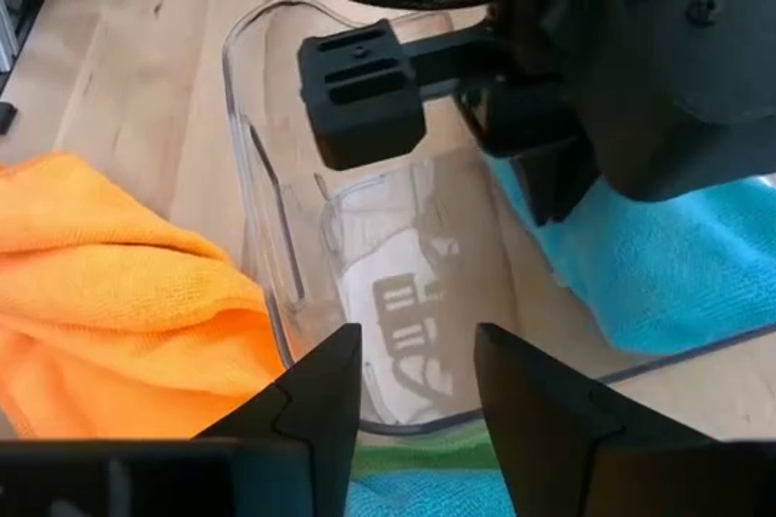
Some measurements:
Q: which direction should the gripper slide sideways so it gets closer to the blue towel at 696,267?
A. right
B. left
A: A. right
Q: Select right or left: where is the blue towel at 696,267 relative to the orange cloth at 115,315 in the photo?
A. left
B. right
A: B. right
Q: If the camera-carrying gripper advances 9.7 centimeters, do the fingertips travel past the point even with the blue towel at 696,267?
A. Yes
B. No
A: A. Yes
